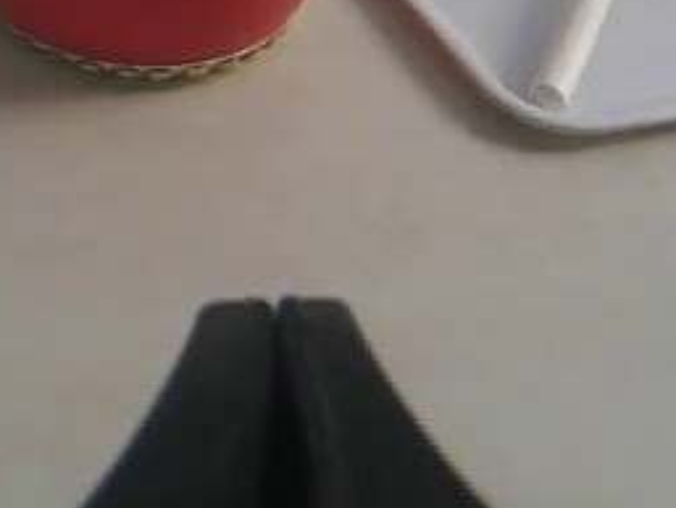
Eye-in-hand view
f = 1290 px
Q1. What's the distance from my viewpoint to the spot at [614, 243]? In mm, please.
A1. 420 mm

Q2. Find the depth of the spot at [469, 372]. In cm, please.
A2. 36.8 cm

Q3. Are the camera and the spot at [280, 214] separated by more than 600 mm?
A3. no

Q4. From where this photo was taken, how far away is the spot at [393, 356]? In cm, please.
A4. 36.7 cm

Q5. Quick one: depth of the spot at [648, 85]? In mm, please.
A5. 486 mm

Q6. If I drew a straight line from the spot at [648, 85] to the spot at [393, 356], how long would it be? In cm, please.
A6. 18.0 cm

